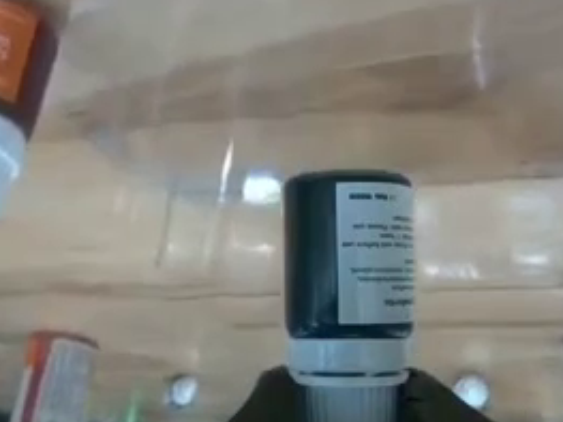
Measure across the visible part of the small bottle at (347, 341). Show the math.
Real size ≈ 1.6 cm
Edges: (290, 342), (408, 340)
Size in the image = √((408 − 290)² + (342 − 340)²) = 118 px
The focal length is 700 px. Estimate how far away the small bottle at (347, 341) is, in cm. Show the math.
Depth = focal length × real size / size in the image = 700 × 1.6 / 118 = 9.5 cm
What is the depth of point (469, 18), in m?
0.126
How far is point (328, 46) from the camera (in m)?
0.138
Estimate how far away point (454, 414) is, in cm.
8.7
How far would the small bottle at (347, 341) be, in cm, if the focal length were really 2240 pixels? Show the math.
Depth = focal length × real size / size in the image = 2240 × 1.6 / 118 = 30.4 cm
